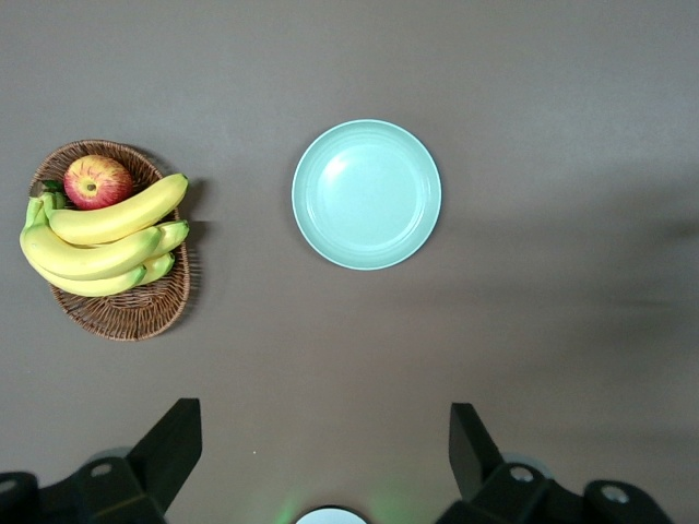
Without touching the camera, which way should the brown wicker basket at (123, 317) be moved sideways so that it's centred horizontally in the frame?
right
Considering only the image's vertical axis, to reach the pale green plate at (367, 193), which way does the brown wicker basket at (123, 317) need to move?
up
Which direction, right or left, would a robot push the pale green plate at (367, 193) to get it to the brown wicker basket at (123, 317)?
left
